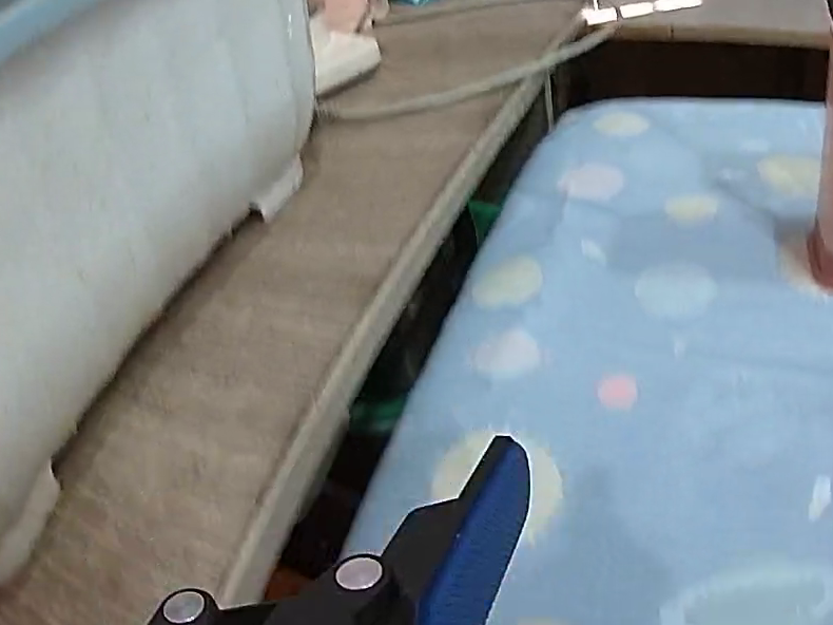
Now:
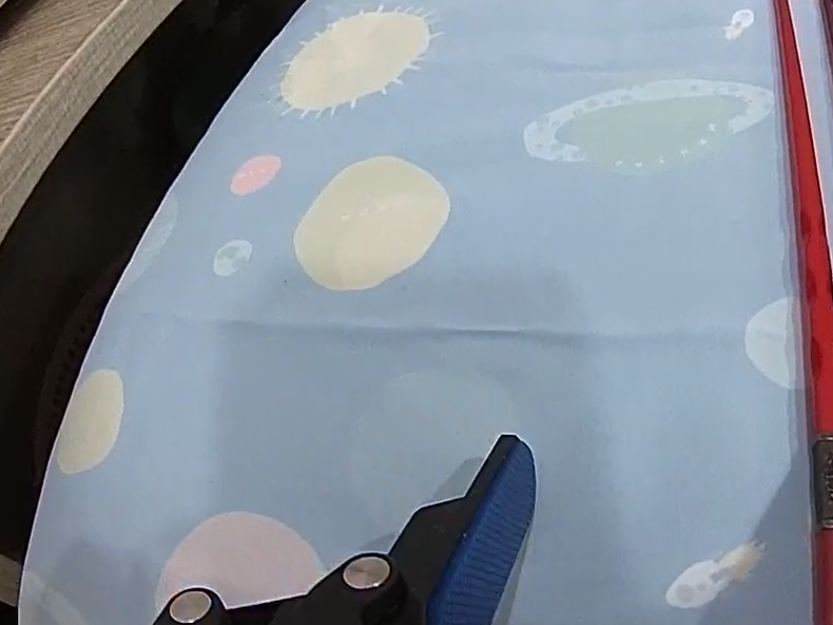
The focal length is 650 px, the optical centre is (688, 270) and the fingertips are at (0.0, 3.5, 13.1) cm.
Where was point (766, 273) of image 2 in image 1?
out of view
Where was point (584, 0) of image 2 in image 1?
[692, 458]
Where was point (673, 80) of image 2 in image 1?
[769, 562]
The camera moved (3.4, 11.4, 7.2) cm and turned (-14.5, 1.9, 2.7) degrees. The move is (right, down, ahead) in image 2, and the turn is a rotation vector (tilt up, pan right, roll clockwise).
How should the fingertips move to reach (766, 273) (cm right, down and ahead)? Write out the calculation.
Same point in image 1: out of view, so can't triangulate
Depth ~ 15.5 cm
Right of the camera = (x - centre x) * depth / focal length = (766 - 688) * 15.5 / 650 = 1.9 cm
Down from the camera = (y - centre y) * depth / focal length = (273 - 270) * 15.5 / 650 = 0.1 cm
From the fingertips = (right, down, depth) - fingertips = (1.9, 0.1, 15.5) - (0.0, 3.5, 13.1) = (1.9, -3.4, 2.4) cm
Between the fingers? no
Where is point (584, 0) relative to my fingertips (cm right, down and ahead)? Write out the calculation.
Same point in image 1: (692, 458)
Lens distortion: too large to triangulate
Depth ~ 23.1 cm
Right of the camera ~ -4.0 cm
Down from the camera ~ -10.3 cm
From the fingertips = (right, down, depth) - fingertips = (-4.0, -10.3, 23.1) - (0.0, 3.5, 13.1) = (-4.0, -13.8, 10.0) cm
Between the fingers? no
